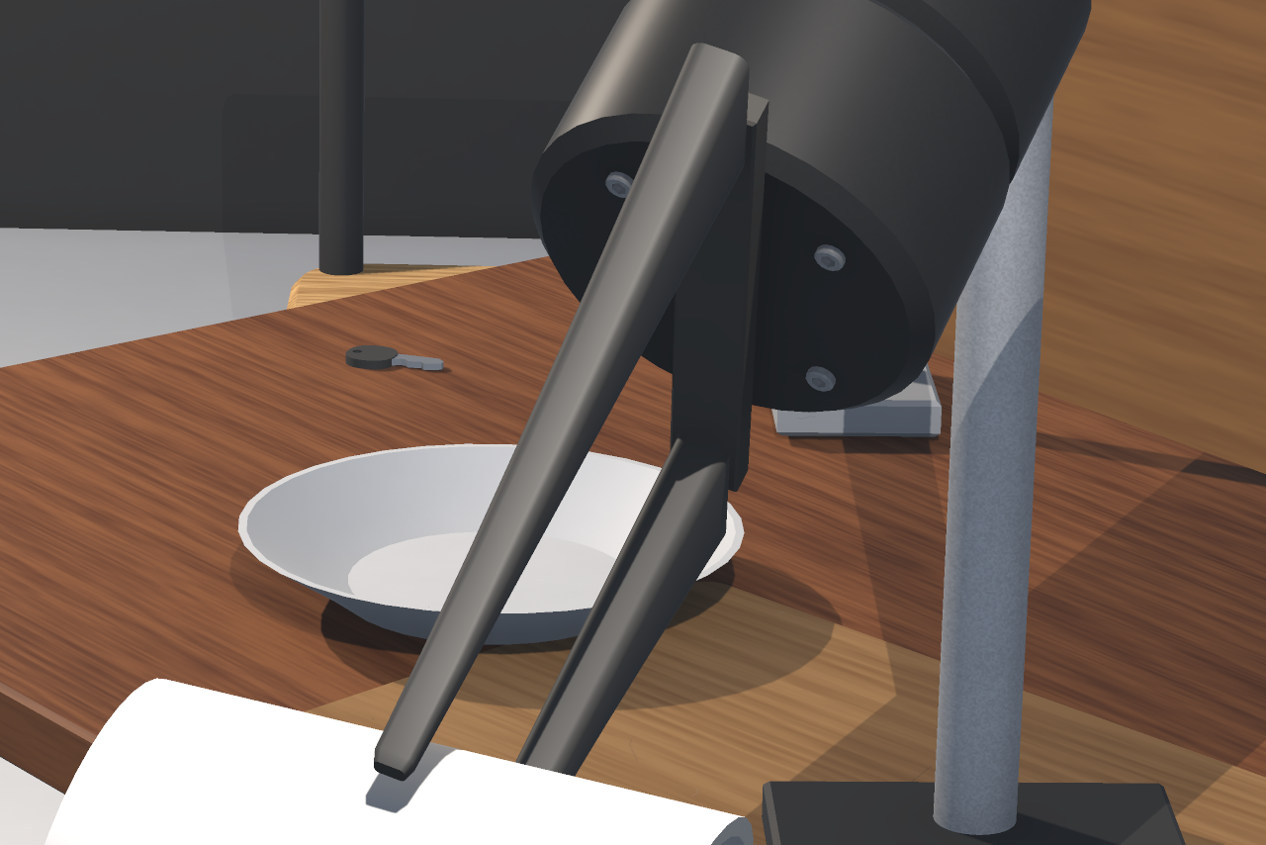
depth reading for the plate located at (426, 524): 1.72m
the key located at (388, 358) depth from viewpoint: 1.92m
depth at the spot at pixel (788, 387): 0.80m
